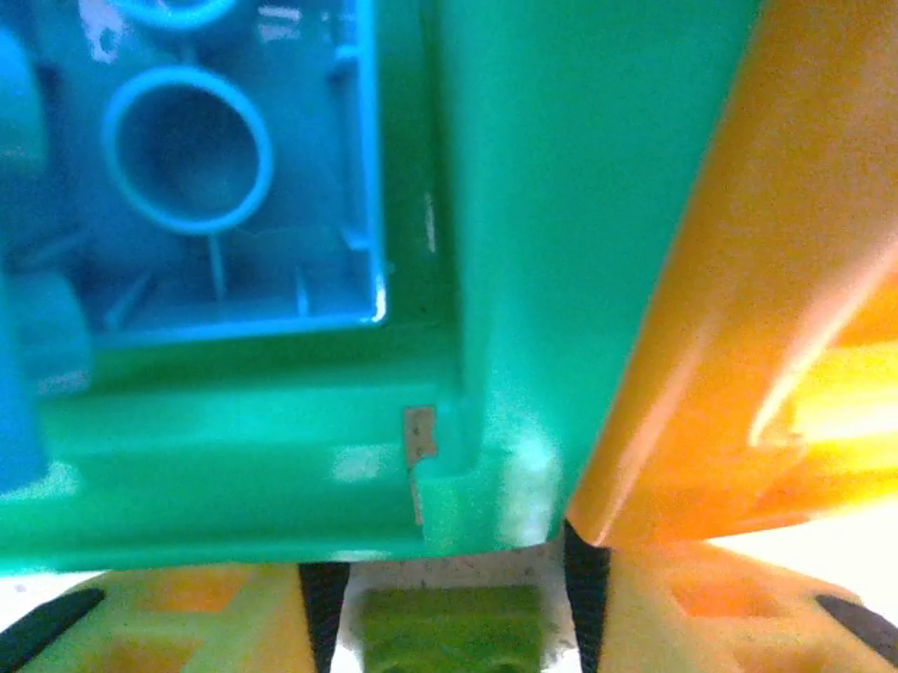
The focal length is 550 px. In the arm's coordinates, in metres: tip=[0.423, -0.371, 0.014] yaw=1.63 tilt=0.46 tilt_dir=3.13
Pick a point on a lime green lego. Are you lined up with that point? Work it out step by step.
Lime green lego: at (446, 628)
Going straight down, the gripper lands at: (456, 536)
Offset right in the image ≈ -0.002 m
Offset up in the image ≈ -0.015 m
Image right, in the arm's axes = (cos(yaw), sin(yaw)) = (cos(1.63), sin(1.63)) = (-0.059, 0.998)
Image up, in the arm's axes = (-sin(yaw), cos(yaw)) = (-0.998, -0.059)
Move = offset right × image right + offset up × image up = -0.002 × (-0.059, 0.998) + (-0.015) × (-0.998, -0.059) = (0.015, -0.001) m
Target = tip + move = (0.423, -0.371) + (0.015, -0.001) = (0.438, -0.372) m
Length of the move = √(0.015² + (-0.001)²) = 0.015 m
Lined up (within 0.02 m)? 0.015 < 0.02, so yes
